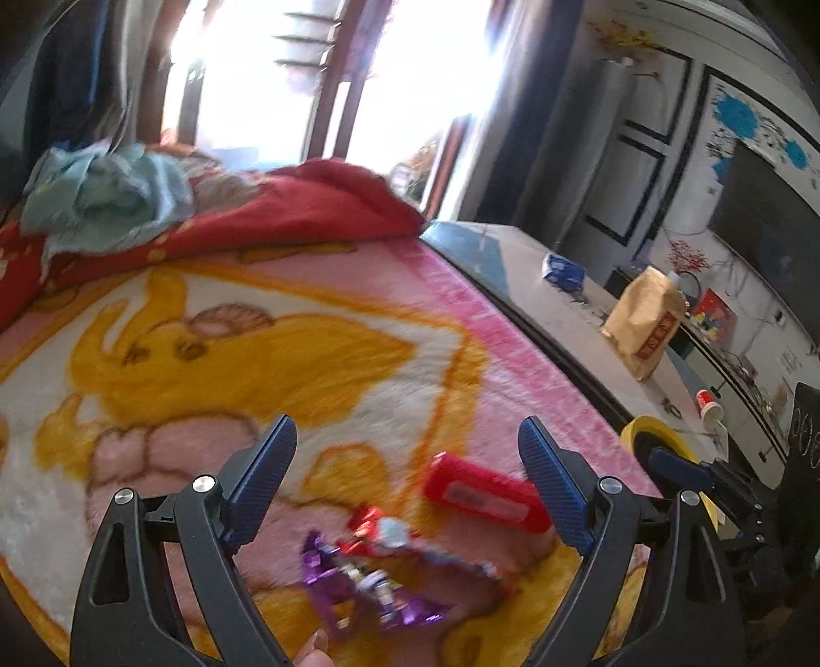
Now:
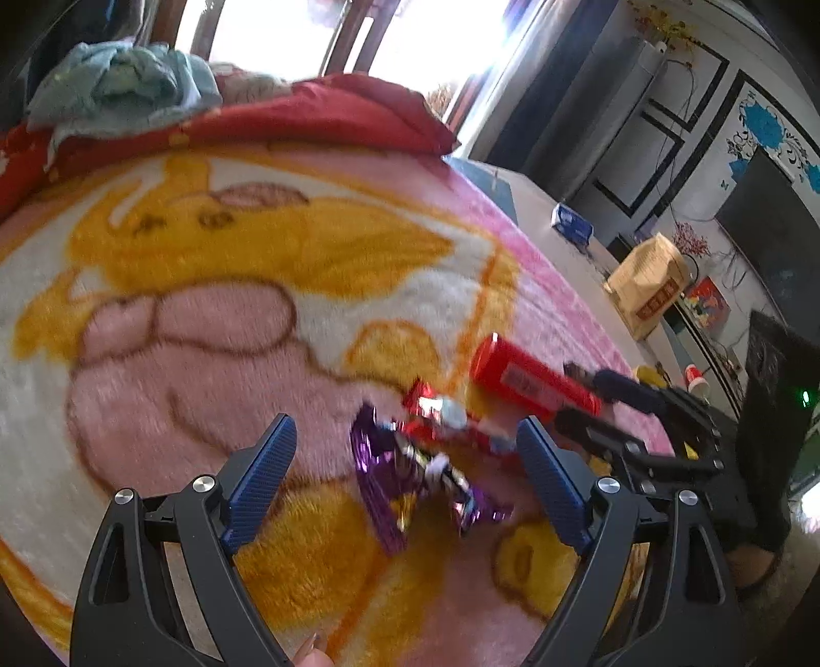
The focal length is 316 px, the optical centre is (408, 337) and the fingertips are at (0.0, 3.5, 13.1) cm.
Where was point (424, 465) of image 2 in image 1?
[358, 581]
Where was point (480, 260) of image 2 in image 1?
[444, 359]
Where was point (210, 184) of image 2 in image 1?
[185, 309]
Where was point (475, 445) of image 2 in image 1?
[416, 559]
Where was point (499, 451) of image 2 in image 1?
[438, 563]
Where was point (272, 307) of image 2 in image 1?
[240, 440]
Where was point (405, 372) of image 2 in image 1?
[356, 493]
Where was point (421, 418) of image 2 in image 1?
[362, 539]
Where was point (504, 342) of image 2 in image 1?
[448, 460]
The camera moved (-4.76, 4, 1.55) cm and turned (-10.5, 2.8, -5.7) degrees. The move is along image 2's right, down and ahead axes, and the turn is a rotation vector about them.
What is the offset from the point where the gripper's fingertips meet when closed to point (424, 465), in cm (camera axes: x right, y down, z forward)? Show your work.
Same point in image 1: (358, 581)
Lens distortion: too large to triangulate
Depth by eye ≈ 12.2 cm
Right of the camera ≈ 0.7 cm
Down from the camera ≈ 5.2 cm
From the fingertips = (right, down, depth) − fingertips = (0.7, 5.2, 12.2) − (0.0, 3.5, 13.1) = (0.7, 1.7, -0.9) cm
Between the fingers? maybe
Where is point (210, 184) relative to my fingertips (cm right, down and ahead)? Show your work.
Same point in image 1: (185, 309)
Lens distortion: noticeable, but triangulation still works here
With the camera's turn undone = (185, 309) rotated by (10.5, -2.8, 5.7) degrees = (158, 222)
Disparity in x = 158 − 210 = -52 px
Pixels from centre = 158 − 408 = -250 px
Depth = (focal length × move right − pixels from centre × move ahead) / disparity = (316 × (-4.76) − (-250) × 1.55) / (-52) = (-1504.16 − (-387.5)) / (-52) = -1116.66 / (-52) = 21.5 cm
Right of the camera ≈ -17.6 cm
Down from the camera ≈ -13.5 cm
From the fingertips = (right, down, depth) − fingertips = (-17.6, -13.5, 21.5) − (0.0, 3.5, 13.1) = (-17.6, -17.0, 8.4) cm
Between the fingers? no
